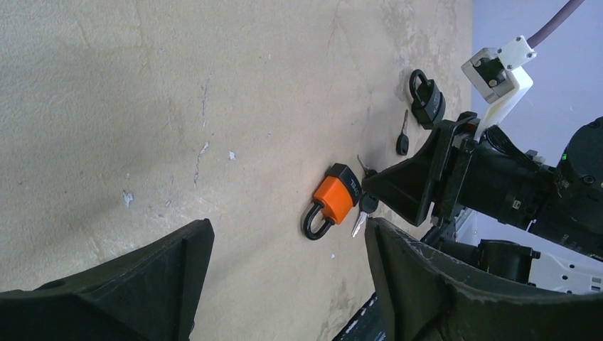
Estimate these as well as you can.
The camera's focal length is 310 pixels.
Q: If you push the black padlock at (428, 108) sideways from its right side, as seen from the camera, does it move toward the gripper or away from the gripper?
A: Toward the gripper
Q: If objects were handed over in order from the top of the image to the bottom, which of the black padlock at (428, 108) or the key at (369, 202) would be handed over first?
A: The black padlock
Q: From the camera's view, which side of the key at (369, 202), right or left, is nearer to the gripper?
A: Left
Q: If a photographer sorted just the black padlock at (428, 108) and the orange padlock at (338, 195) into near and far layers, would the black padlock at (428, 108) go in the background or the foreground?
A: The background
